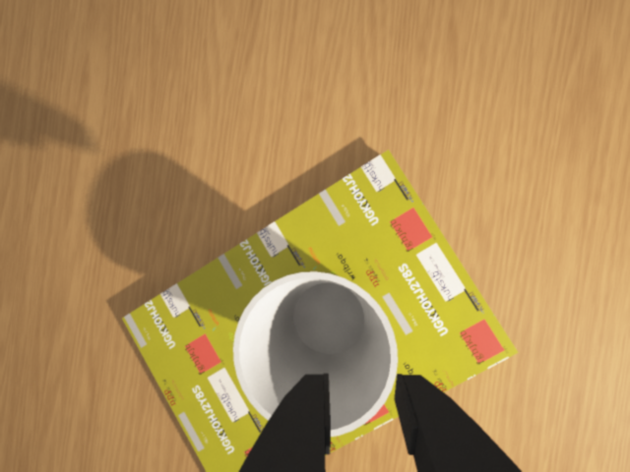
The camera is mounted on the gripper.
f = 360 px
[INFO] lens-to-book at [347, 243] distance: 24.3 centimetres
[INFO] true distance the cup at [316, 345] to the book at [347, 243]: 7.3 centimetres
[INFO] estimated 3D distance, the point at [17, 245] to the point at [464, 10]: 39.1 centimetres
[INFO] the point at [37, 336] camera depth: 29.2 centimetres
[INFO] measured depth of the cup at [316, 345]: 24.2 centimetres
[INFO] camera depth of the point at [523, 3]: 24.3 centimetres
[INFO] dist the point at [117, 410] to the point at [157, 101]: 24.6 centimetres
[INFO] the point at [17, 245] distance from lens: 29.5 centimetres
